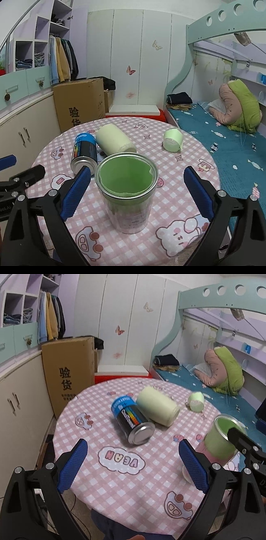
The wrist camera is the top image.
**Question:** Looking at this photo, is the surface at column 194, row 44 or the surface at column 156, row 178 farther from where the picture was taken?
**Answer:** The surface at column 194, row 44.

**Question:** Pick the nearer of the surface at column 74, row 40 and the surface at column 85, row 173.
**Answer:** The surface at column 85, row 173.

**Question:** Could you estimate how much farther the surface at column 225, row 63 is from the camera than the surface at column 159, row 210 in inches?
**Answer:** 45.5in.

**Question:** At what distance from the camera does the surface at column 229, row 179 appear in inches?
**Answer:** 21.7in.

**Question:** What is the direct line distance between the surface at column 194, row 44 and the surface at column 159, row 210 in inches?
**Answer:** 74.7in.

